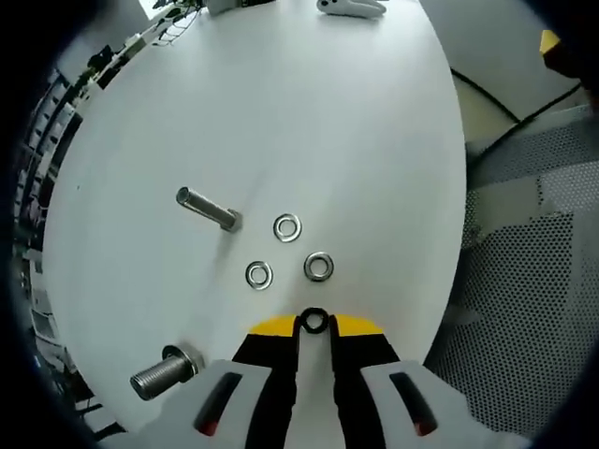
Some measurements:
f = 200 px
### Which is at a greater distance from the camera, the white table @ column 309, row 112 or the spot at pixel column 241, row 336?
The white table @ column 309, row 112.

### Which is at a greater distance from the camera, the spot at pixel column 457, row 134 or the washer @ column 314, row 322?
The spot at pixel column 457, row 134.

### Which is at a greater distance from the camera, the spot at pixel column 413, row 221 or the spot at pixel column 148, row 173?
The spot at pixel column 148, row 173.

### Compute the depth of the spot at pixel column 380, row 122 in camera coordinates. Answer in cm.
Approximately 15.3 centimetres.

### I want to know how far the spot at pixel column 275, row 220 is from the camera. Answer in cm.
Approximately 13.9 centimetres.

